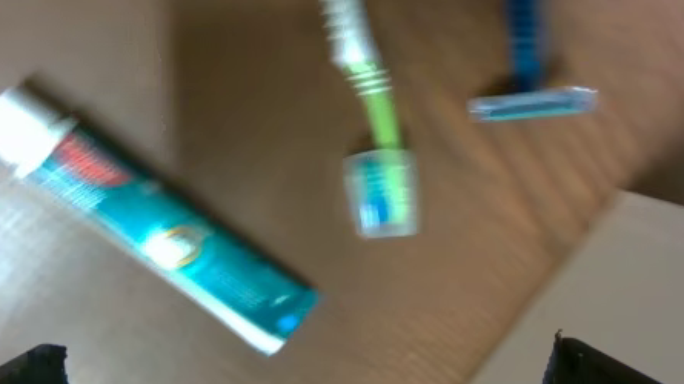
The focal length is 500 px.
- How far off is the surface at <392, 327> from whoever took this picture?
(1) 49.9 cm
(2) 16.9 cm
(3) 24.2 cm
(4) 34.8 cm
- 3
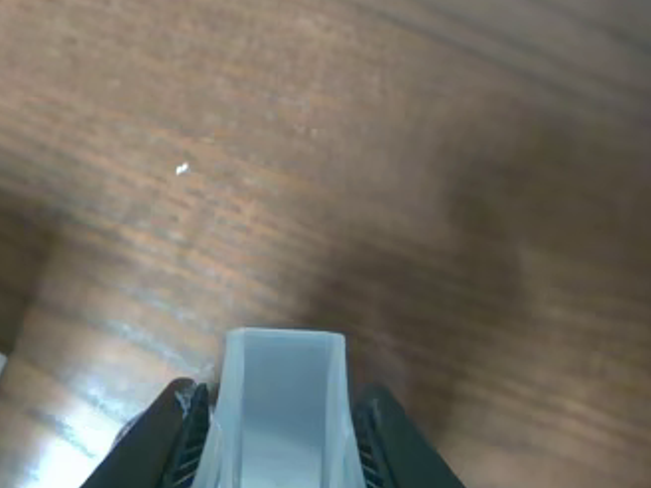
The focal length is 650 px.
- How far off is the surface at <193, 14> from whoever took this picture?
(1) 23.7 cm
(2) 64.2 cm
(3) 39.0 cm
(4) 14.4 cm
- 1
